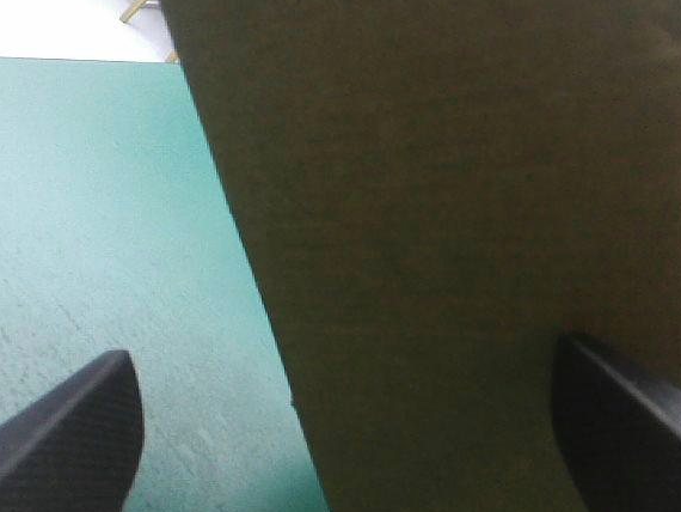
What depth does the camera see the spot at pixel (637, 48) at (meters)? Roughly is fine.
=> 0.10 m
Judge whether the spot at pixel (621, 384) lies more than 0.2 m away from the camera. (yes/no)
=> No
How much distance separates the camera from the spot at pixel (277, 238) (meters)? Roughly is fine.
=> 0.13 m
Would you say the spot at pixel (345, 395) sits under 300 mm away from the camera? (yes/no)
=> Yes
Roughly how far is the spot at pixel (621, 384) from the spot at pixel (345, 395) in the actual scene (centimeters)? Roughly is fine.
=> 7 cm
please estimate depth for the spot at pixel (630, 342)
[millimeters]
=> 118 mm
